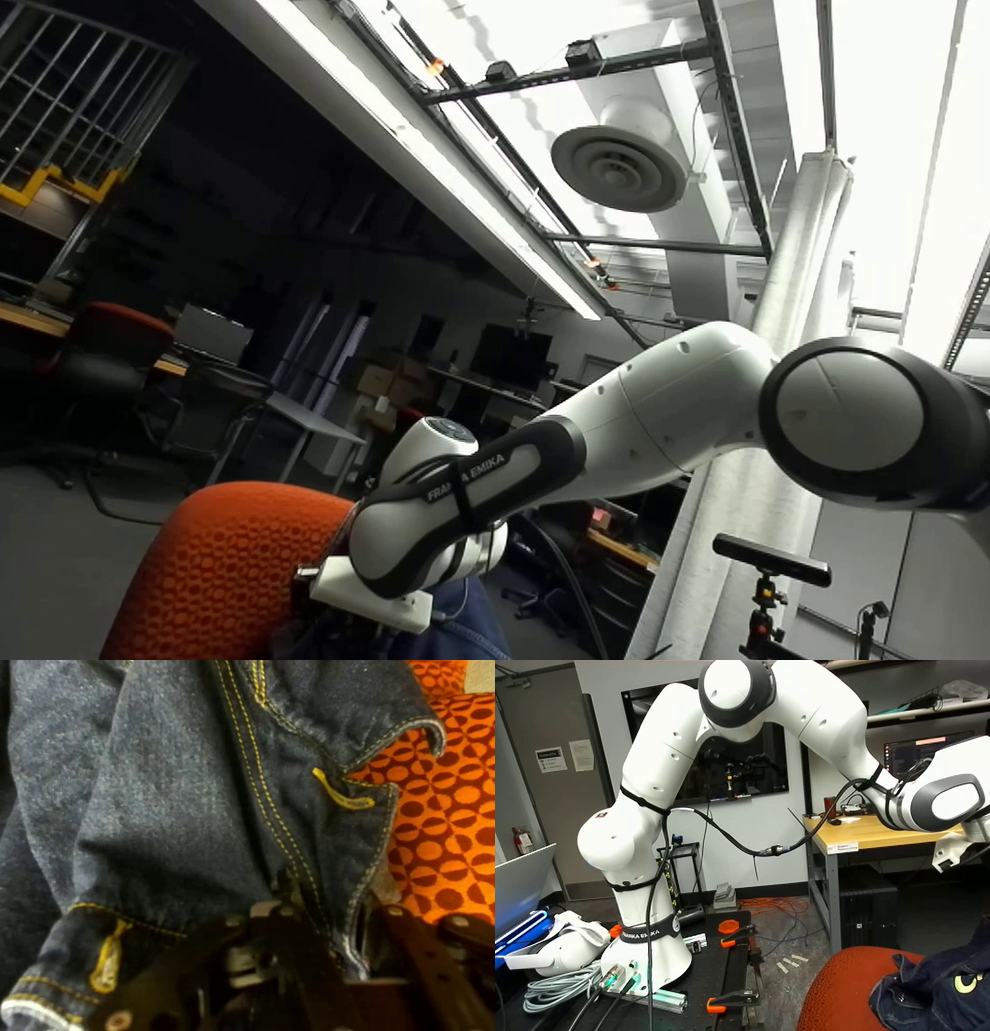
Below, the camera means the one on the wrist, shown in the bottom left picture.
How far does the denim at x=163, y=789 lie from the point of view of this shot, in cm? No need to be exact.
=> 15 cm.
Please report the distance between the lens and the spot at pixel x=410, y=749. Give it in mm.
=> 248 mm.
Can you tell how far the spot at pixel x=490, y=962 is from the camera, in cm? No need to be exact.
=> 11 cm.
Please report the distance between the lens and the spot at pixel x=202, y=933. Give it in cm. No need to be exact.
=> 11 cm.
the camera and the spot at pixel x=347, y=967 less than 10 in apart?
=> Yes.
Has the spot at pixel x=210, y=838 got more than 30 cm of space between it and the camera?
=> No.
